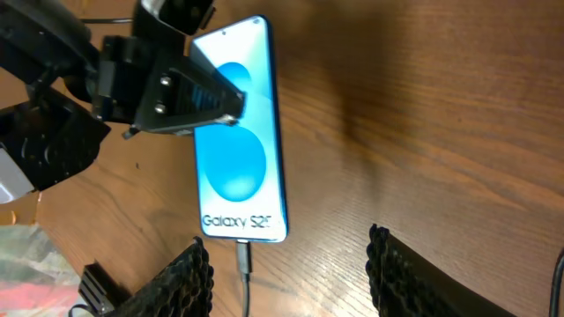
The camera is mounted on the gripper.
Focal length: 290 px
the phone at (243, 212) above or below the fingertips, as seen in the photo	above
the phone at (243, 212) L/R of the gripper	left
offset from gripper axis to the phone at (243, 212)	left 1.0 in, down 2.0 in
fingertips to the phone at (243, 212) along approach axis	3.8 in
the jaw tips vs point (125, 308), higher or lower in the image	higher
